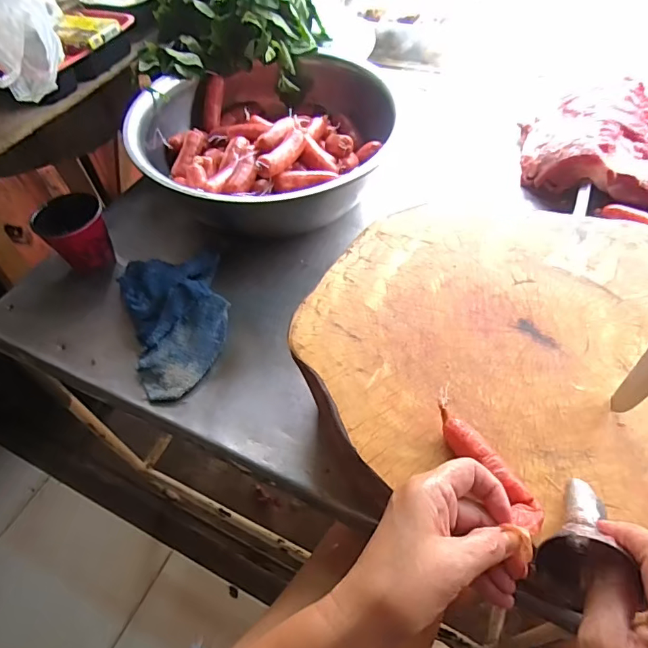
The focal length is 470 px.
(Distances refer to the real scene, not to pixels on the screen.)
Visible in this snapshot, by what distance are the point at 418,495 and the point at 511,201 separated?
0.57m

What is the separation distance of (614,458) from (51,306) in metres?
0.67

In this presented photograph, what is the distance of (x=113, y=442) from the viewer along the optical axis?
892mm

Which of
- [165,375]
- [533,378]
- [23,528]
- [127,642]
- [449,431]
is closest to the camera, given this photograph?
[449,431]

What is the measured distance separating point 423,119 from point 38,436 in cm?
117.0

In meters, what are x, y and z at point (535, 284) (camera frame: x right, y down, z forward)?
(0.211, -0.040, 0.473)

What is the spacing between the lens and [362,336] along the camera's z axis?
1.473 ft

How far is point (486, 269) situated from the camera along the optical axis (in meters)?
0.49

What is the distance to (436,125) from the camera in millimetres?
803

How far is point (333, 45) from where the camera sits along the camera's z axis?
80.0 centimetres

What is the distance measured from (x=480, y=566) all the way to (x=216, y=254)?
0.49 meters

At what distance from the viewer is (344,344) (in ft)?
1.46

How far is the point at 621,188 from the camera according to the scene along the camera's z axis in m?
0.63

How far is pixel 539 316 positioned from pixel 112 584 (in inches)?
40.91

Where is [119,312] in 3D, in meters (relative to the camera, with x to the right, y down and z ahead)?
(-0.263, -0.015, 0.611)

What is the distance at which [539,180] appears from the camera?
67.8 cm

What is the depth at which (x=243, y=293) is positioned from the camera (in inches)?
24.30

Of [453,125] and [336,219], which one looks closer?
[336,219]

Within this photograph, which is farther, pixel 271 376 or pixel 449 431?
pixel 271 376

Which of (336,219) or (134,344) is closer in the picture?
(134,344)

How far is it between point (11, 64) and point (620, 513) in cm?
78.7

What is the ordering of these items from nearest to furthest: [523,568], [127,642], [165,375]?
[523,568], [165,375], [127,642]

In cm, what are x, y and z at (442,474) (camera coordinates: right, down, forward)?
(7.6, 9.6, 30.3)
